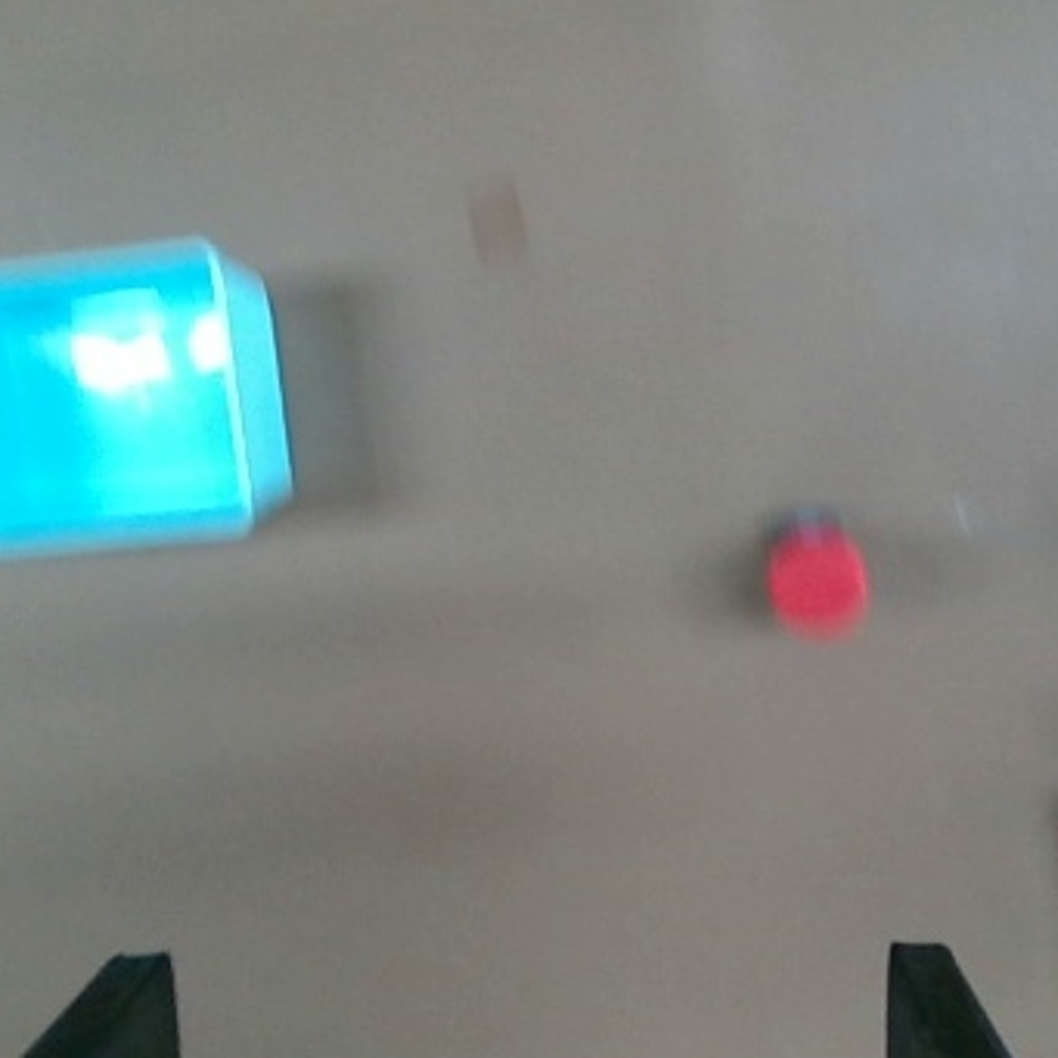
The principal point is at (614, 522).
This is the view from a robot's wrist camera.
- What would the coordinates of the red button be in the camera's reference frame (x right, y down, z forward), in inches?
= (3.1, 0.5, 18.8)
